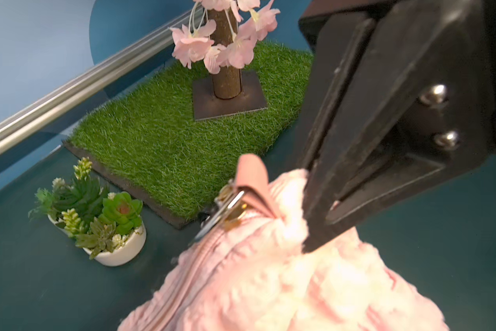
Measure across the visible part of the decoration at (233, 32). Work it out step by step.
True size ≈ 9.7 cm
Edge pixels: (172, 37), (273, 30)
Size in the image = √((273 − 172)² + (37 − 30)²) = 101 px
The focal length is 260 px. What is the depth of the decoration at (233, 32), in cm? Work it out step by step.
Distance = focal length × true size ÷ size in the image = 260 × 9.7 ÷ 101 = 25.0 cm
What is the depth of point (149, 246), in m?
0.356
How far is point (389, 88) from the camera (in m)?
0.077
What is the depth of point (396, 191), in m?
0.094
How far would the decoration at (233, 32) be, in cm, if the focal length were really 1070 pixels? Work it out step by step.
Distance = focal length × true size ÷ size in the image = 1070 × 9.7 ÷ 101 = 102.8 cm
